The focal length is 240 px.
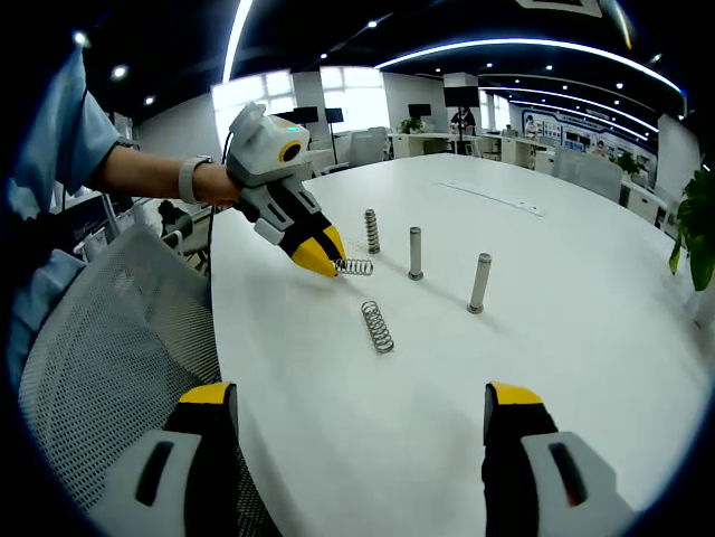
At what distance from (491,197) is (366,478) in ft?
1.849

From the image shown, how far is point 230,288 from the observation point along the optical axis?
11.73 inches

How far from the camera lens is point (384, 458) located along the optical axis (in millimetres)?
118

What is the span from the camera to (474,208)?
1.373 ft

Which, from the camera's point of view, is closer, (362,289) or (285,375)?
(285,375)

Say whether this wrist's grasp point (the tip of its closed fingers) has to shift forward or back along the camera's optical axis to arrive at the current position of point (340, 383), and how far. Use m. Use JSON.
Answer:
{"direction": "forward", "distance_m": 0.045}

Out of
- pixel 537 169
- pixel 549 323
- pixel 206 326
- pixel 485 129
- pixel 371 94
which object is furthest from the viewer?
pixel 485 129

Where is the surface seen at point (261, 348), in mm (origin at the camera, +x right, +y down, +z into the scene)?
(-97, 69, 206)

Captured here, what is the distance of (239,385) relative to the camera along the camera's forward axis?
0.564ft

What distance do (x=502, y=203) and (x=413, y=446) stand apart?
50.3 centimetres

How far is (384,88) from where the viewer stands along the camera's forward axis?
4.155 m

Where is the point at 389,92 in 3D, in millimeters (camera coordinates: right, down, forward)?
(633, -4292, 4243)

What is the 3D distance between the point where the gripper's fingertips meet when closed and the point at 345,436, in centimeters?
5.0

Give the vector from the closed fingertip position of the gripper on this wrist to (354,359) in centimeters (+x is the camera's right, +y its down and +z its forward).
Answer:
(-1.0, 0.7, 6.2)

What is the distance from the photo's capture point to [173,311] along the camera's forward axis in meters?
0.243

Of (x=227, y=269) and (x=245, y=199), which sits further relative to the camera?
(x=227, y=269)

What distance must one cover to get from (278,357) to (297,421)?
67 mm

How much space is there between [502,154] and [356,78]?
3519 millimetres

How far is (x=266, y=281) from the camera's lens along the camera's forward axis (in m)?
0.300

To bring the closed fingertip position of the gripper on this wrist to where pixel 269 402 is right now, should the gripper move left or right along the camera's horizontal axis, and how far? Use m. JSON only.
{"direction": "left", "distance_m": 0.078}

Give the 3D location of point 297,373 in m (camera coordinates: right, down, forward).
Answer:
(-0.054, 0.081, 0.181)

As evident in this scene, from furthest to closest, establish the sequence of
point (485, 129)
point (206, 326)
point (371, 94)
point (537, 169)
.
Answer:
1. point (485, 129)
2. point (371, 94)
3. point (537, 169)
4. point (206, 326)

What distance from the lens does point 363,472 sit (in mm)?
111

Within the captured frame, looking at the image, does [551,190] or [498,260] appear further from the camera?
[551,190]

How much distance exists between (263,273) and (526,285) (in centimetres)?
34.6

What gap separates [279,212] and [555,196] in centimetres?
70.9

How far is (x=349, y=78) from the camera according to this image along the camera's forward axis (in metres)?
3.744
